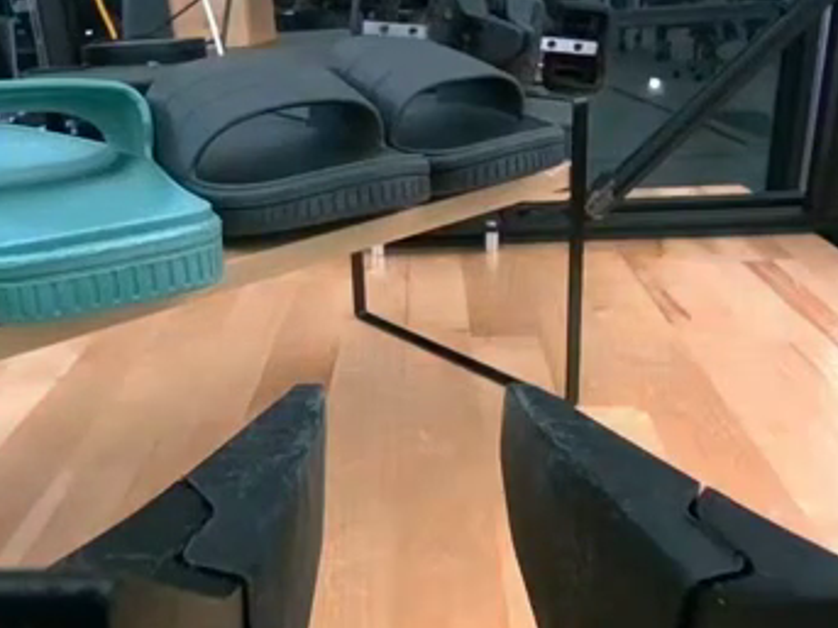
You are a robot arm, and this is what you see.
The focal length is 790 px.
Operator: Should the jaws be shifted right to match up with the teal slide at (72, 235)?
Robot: no
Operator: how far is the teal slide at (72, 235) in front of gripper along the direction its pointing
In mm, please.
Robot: 125
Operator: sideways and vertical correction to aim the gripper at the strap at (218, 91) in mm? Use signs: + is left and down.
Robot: [+64, -18]
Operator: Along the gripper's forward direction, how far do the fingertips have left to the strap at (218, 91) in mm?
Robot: 237
